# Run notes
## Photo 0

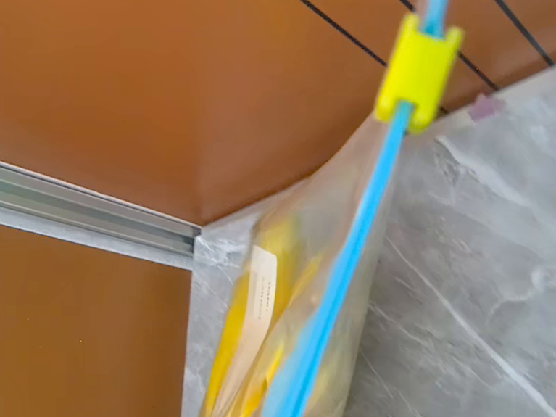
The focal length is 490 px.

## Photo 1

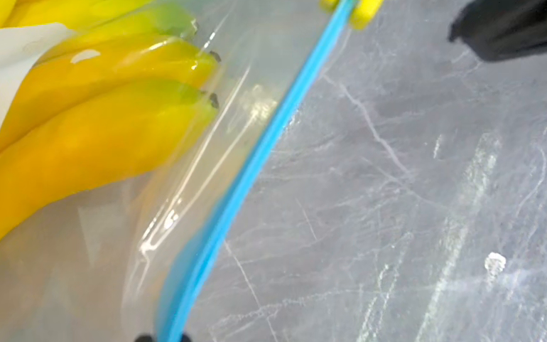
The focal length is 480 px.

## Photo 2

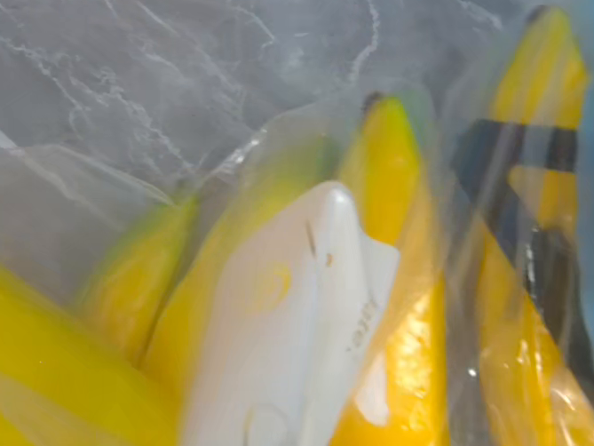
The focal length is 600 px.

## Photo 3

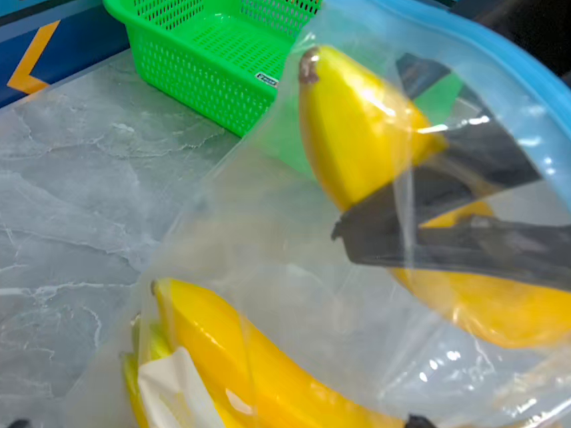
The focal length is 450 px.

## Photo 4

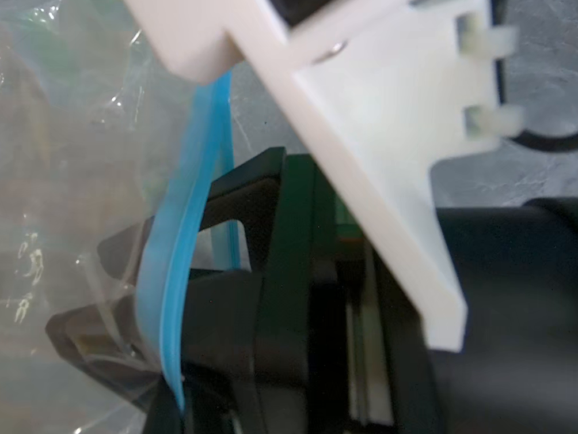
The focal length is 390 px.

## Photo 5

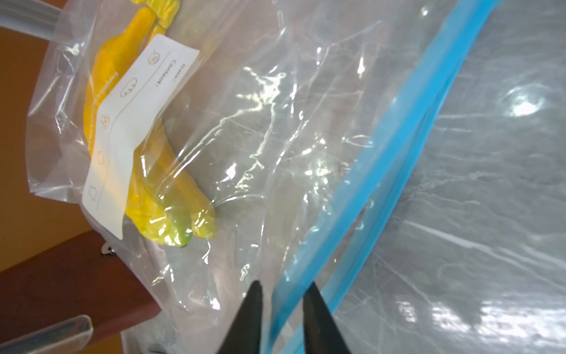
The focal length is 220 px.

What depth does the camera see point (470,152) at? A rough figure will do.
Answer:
I'd say 9 cm.
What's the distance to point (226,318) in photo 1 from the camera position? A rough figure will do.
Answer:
About 25 cm from the camera.
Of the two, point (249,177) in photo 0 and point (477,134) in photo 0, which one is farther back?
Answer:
Point (249,177) in photo 0 is more distant.
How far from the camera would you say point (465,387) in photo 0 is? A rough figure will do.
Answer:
Approximately 28 cm.
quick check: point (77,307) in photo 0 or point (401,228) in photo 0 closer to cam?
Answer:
Point (401,228) in photo 0, I think.
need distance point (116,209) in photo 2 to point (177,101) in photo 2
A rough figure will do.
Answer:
~4 cm
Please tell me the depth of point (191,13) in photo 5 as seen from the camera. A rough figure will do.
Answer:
Roughly 18 cm.
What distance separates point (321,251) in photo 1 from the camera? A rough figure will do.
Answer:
The camera is 26 cm from point (321,251) in photo 1.
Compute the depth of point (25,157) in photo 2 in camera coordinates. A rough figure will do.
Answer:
Looks like 19 cm.
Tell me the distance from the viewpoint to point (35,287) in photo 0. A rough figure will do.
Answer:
I'd say 47 cm.
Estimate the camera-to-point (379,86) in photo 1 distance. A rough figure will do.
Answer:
26 cm, roughly.
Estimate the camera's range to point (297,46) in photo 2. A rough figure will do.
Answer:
21 cm from the camera.
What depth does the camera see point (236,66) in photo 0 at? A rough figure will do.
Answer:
Approximately 32 cm.
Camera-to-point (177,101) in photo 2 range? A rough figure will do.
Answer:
Point (177,101) in photo 2 sits about 20 cm away.
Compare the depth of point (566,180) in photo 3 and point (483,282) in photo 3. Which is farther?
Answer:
Point (483,282) in photo 3, by depth.
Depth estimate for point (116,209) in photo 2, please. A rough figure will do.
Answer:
Somewhere near 20 cm.
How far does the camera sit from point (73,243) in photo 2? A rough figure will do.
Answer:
About 19 cm from the camera.
